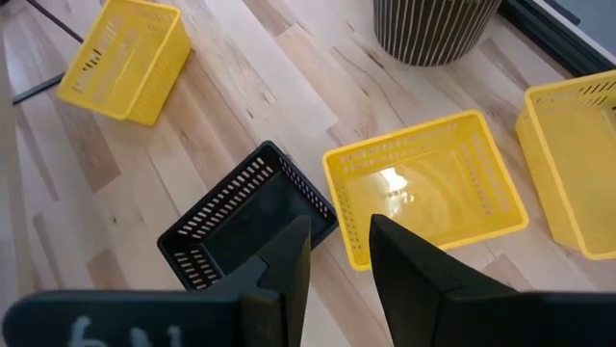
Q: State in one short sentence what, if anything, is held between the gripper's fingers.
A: The gripper's fingers aren't holding anything.
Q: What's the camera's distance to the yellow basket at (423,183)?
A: Approx. 335 mm.
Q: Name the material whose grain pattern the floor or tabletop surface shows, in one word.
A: Wood
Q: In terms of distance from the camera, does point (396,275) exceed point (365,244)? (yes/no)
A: No.
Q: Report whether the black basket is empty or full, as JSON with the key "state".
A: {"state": "empty"}
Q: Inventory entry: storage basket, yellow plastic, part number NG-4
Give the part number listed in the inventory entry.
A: Part number NG-4
